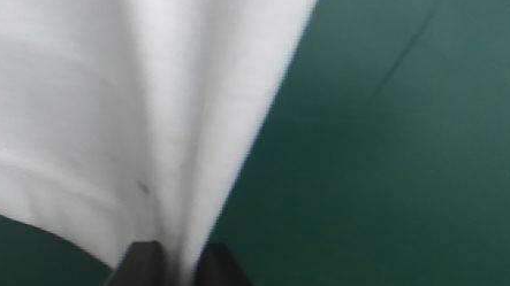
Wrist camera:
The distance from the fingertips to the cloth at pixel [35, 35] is 8.1 cm.
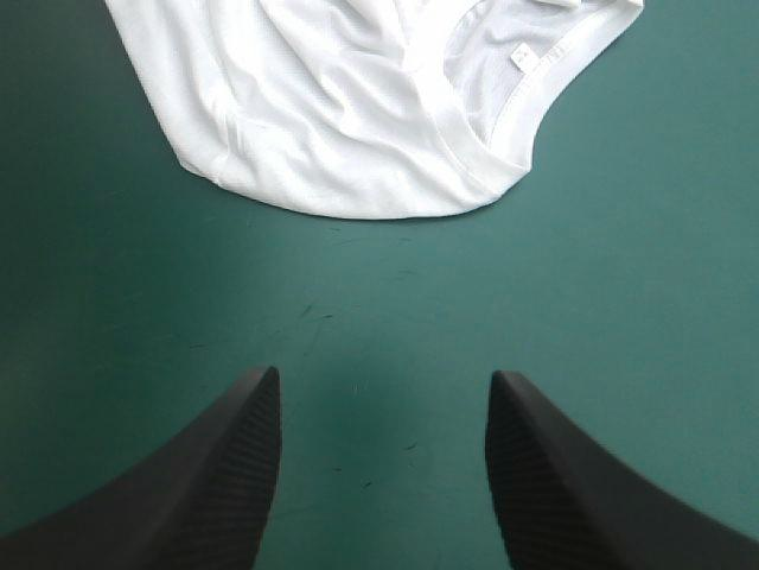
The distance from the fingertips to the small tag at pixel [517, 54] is 34.1 cm.
